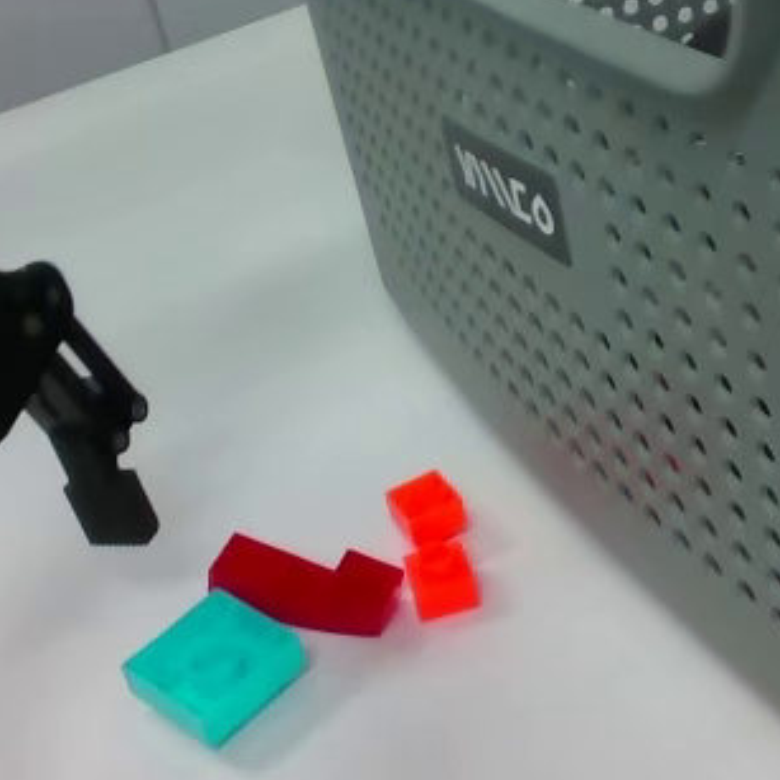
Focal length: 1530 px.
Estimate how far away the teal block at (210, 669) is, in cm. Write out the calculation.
Real size ≈ 3.3 cm
Opposite edges: (162, 713), (271, 617)
Size in pixels = √((271 - 162)² + (713 - 617)²) = 145 px
Distance from the camera = focal length · real size / size in pixels = 1530 · 3.3 / 145 = 34.8 cm
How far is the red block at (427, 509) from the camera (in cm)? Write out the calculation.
Real size ≈ 1.8 cm
Opposite edges: (398, 525), (459, 494)
Size in pixels = √((459 - 398)² + (525 - 494)²) = 68 px
Distance from the camera = focal length · real size / size in pixels = 1530 · 1.8 / 68 = 40.5 cm
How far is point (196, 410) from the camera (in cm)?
48.0
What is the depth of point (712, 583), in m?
0.326
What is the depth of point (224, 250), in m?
0.565
